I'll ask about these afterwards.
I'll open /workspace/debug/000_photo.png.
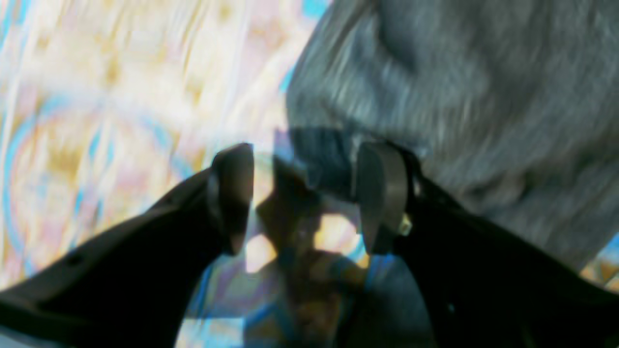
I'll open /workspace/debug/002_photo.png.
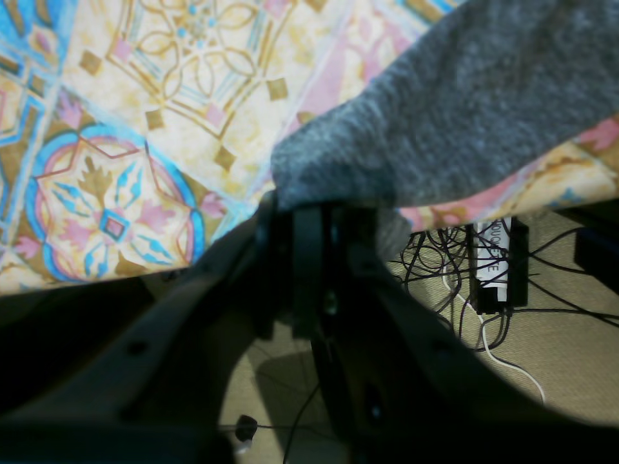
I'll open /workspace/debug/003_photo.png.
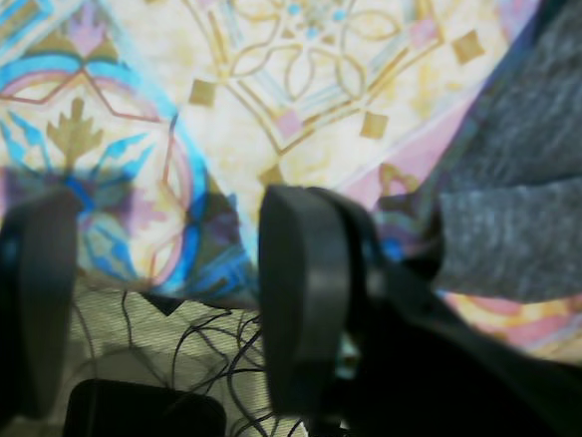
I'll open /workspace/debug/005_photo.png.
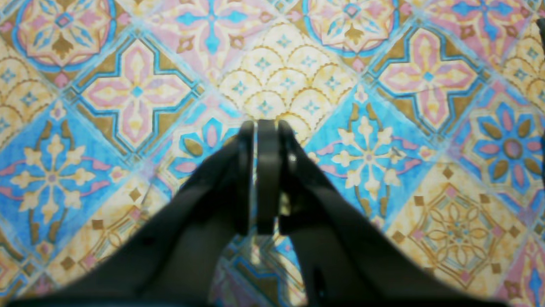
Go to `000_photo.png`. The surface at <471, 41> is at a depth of 4.5in.
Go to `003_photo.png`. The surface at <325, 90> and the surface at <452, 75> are 1.5in apart.
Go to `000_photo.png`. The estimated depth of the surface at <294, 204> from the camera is 4.7in.
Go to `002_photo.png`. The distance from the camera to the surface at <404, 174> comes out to 4.6in.
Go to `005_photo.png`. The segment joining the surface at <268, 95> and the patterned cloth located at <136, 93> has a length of 4.3in.
